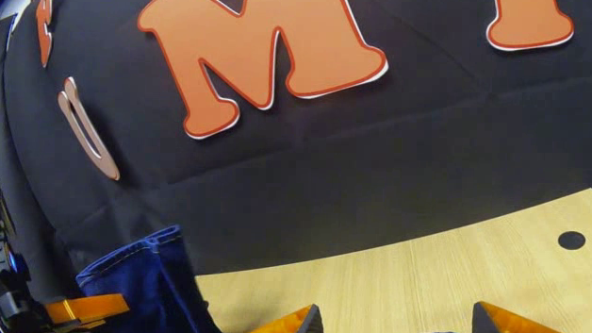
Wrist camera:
[INFO] the table near (x=536, y=289) or the spot at pixel (x=181, y=163) farther away: The spot at pixel (x=181, y=163)
[INFO] the spot at pixel (x=300, y=218) or the spot at pixel (x=346, y=74) farther away: The spot at pixel (x=300, y=218)
[INFO] the spot at pixel (x=418, y=92) or the spot at pixel (x=305, y=124) farther away: The spot at pixel (x=305, y=124)
[INFO] the spot at pixel (x=517, y=10) or the spot at pixel (x=582, y=224) farther away: The spot at pixel (x=582, y=224)
[INFO] the spot at pixel (x=300, y=218) distance from the table near (x=536, y=289): 466 mm
